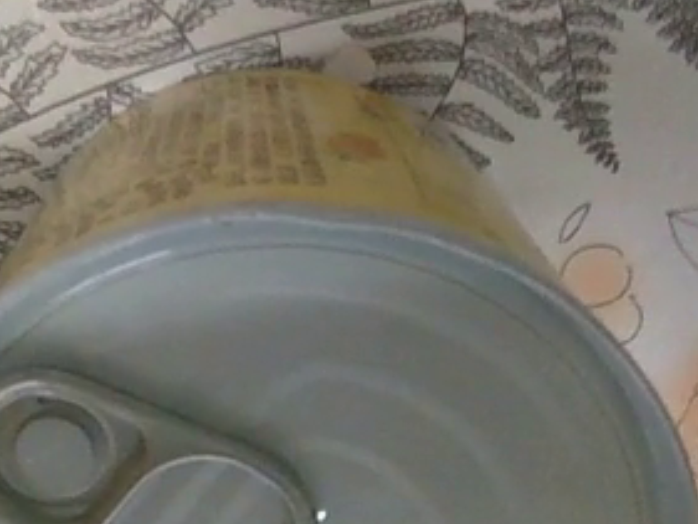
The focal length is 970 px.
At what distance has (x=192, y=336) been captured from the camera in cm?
7.9

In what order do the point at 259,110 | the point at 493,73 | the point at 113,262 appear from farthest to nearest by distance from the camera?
the point at 493,73 → the point at 259,110 → the point at 113,262

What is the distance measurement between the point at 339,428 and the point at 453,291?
0.051 feet

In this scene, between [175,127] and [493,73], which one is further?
[493,73]

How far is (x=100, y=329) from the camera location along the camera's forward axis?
78 millimetres

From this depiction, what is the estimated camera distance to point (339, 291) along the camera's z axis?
0.078 meters

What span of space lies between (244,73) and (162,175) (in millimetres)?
44

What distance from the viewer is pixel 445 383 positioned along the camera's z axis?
0.271ft

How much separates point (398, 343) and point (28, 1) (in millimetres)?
77

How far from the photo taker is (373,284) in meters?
0.078

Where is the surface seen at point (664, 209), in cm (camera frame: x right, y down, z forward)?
(4.6, -0.8, 14.4)

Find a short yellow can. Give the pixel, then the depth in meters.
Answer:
(276, 507), 0.085 meters

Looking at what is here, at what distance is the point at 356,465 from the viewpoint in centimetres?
8.5

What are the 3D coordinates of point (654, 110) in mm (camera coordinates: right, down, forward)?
(43, -22, 138)

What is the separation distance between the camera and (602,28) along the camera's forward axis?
5.26 inches

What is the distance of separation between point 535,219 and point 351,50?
0.121 ft

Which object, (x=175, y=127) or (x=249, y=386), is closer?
(x=249, y=386)

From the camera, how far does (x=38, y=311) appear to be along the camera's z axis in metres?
0.076
